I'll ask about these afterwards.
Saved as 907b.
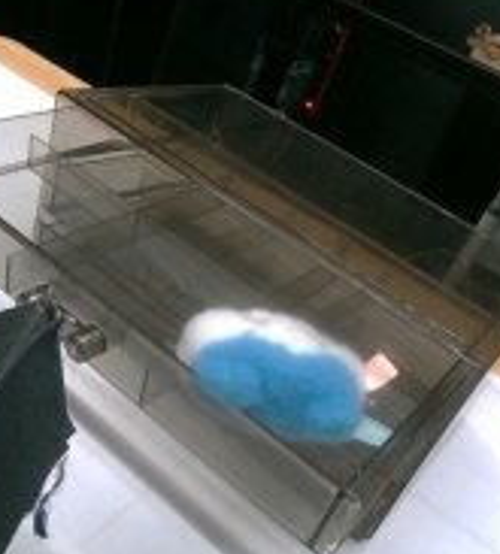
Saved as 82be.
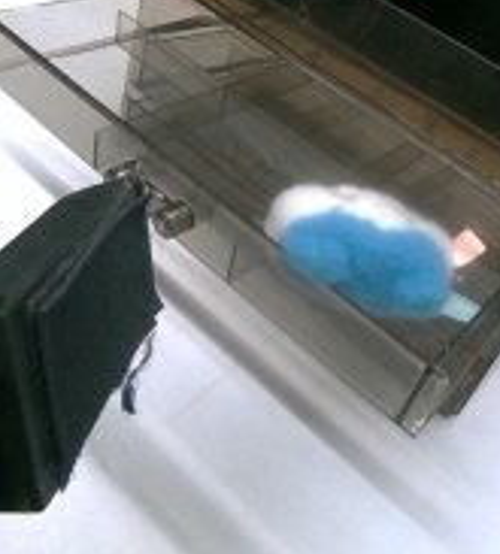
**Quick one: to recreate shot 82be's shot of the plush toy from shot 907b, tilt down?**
Yes.

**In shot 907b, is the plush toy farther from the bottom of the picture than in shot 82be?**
No.

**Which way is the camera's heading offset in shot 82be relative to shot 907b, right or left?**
Left.

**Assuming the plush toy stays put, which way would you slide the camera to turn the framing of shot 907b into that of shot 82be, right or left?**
Left.

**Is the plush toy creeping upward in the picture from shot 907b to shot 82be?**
Yes.

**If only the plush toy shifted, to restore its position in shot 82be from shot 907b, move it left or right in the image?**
Right.

